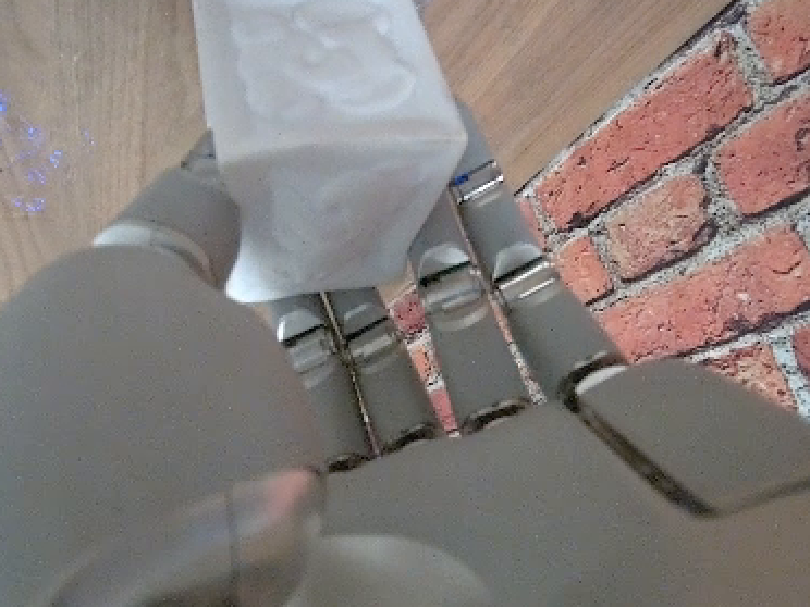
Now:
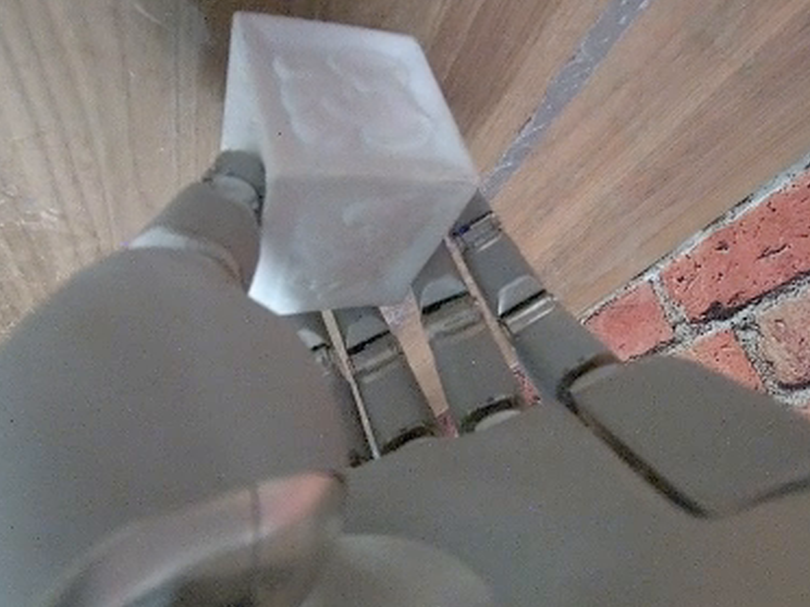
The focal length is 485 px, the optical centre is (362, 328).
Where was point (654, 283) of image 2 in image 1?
[531, 199]
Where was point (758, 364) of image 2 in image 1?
[607, 264]
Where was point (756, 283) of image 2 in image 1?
[606, 193]
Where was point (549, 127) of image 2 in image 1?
[424, 11]
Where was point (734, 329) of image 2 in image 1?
[590, 235]
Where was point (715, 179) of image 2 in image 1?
[573, 93]
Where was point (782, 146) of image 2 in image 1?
[625, 65]
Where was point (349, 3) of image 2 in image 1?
out of view
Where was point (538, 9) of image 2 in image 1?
out of view
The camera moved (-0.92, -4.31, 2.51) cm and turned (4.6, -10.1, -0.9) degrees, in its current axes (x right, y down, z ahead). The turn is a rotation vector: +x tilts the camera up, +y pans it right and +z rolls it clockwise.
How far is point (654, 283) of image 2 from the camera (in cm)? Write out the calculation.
In image 1: (531, 199)
Lens distortion: small, but non-square pixels can throw off triangulation
Depth ≈ 45.7 cm
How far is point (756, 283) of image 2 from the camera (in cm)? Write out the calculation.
In image 1: (606, 193)
Lens distortion: small, but non-square pixels can throw off triangulation
Depth ≈ 38.1 cm
